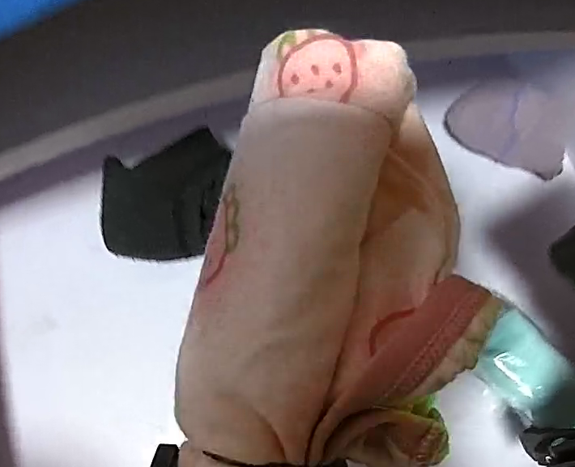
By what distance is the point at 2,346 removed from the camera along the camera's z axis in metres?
0.30

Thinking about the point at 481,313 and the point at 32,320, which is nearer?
the point at 481,313

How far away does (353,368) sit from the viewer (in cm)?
9.4

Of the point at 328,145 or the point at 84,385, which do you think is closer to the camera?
the point at 328,145

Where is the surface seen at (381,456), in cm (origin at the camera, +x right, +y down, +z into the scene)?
(2.1, 4.7, 9.8)

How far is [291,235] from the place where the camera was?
0.10m

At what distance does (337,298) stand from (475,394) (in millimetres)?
222

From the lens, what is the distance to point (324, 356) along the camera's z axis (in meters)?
0.09

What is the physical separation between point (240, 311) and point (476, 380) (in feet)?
0.76

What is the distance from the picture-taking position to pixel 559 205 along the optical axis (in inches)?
13.22

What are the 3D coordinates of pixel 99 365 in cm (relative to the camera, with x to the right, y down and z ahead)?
(-11.9, 8.1, 29.2)

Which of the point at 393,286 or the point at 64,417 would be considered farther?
the point at 64,417

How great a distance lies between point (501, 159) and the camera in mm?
350

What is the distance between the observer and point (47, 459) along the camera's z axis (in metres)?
0.26

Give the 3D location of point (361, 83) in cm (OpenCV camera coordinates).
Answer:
(1.6, -3.1, 10.0)

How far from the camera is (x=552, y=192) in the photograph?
1.119ft

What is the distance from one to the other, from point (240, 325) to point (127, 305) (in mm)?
242

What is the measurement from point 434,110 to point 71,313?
0.997 ft

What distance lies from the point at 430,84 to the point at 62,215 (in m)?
0.30

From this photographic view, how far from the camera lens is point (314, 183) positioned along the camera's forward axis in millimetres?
96
